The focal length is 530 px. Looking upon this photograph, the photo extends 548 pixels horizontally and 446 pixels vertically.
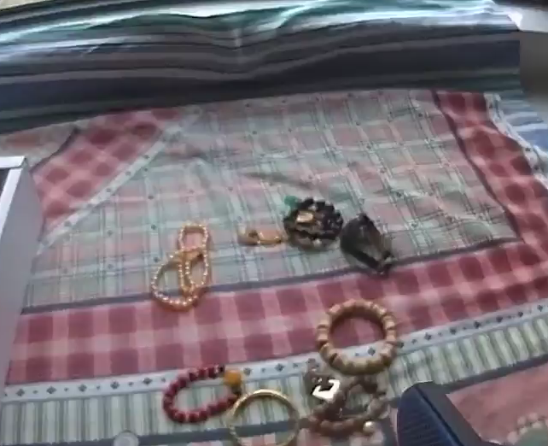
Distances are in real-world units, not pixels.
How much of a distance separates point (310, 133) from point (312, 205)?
148mm

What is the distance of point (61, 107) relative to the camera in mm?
741

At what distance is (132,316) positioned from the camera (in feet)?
1.748

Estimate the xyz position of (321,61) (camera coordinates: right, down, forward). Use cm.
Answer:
(7.8, -24.7, 78.5)

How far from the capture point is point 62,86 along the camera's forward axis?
2.358ft

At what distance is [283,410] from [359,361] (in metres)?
0.089

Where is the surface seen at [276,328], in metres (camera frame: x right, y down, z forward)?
(0.005, 0.108, 0.536)

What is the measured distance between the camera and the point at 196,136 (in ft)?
2.350

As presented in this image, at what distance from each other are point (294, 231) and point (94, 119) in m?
0.344

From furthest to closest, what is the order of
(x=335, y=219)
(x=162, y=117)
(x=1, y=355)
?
(x=162, y=117), (x=335, y=219), (x=1, y=355)

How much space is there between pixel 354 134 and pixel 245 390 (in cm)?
41.6

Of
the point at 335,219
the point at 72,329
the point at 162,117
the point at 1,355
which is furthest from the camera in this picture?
the point at 162,117

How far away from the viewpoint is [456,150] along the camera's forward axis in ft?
2.447

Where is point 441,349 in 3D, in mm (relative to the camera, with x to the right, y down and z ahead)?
(181, 130, 528)

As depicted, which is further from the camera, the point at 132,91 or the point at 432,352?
the point at 132,91

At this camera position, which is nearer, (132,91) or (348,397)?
(348,397)

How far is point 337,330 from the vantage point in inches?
21.29

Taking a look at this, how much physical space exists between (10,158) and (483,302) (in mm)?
567

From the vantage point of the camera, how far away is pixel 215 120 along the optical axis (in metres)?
0.742

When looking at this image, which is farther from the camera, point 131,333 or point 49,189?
point 49,189

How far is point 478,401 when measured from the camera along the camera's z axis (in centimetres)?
48.9

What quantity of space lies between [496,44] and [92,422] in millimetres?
832

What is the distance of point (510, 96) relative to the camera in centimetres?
85.1
